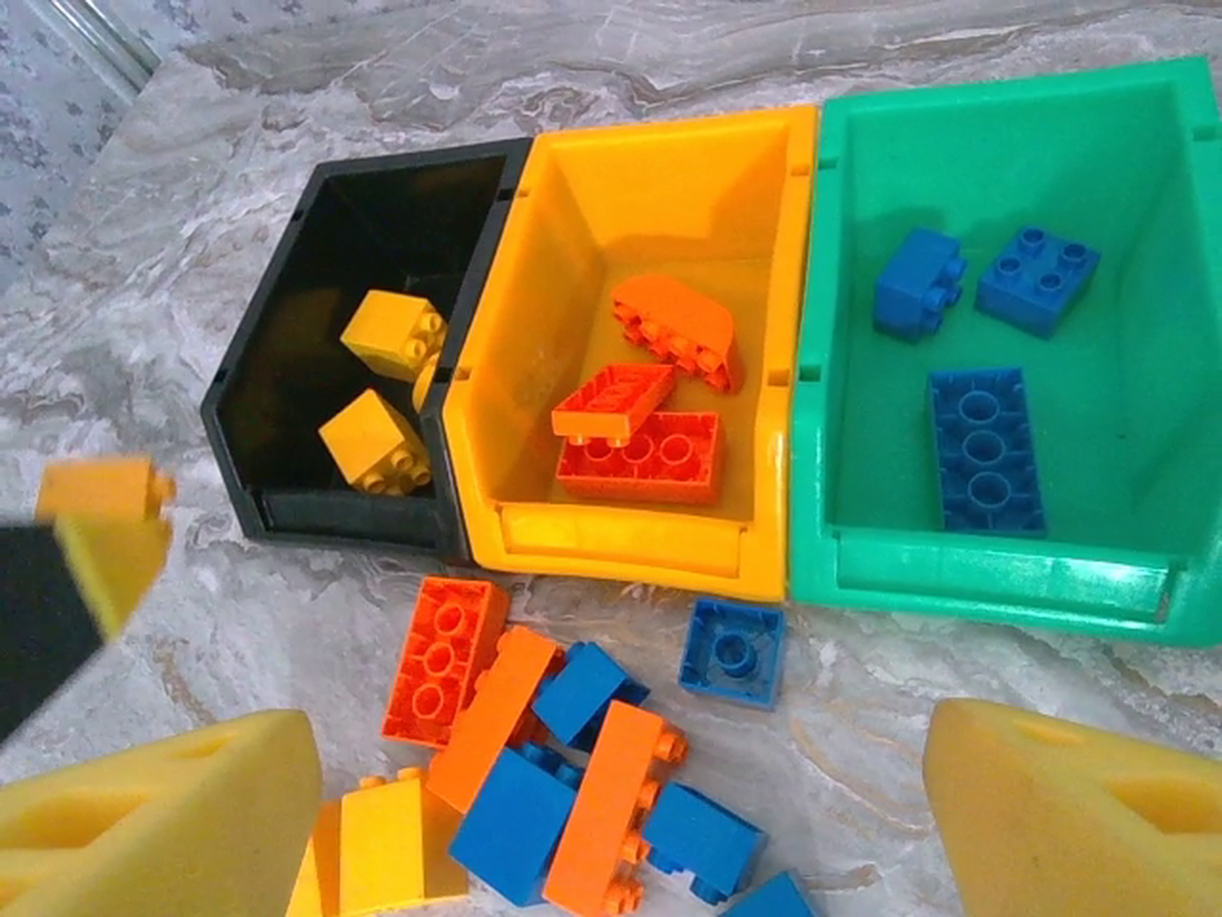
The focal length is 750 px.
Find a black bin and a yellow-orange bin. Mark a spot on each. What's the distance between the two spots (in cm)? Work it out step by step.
Black bin: at (413, 220), depth: about 37.0 cm
Yellow-orange bin: at (697, 201), depth: about 32.2 cm
Gap across the image: about 13.6 cm
Depth gap = 37.0 - 32.2 = 4.8 cm
Distance = sqrt(gap across the image^2 + depth gap^2) = sqrt(13.6^2 + 4.8^2) = 14.4 cm
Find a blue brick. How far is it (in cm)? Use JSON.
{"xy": [982, 425], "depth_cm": 25.8}
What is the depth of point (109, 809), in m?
0.071
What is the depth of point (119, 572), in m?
0.203
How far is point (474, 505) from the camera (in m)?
0.277
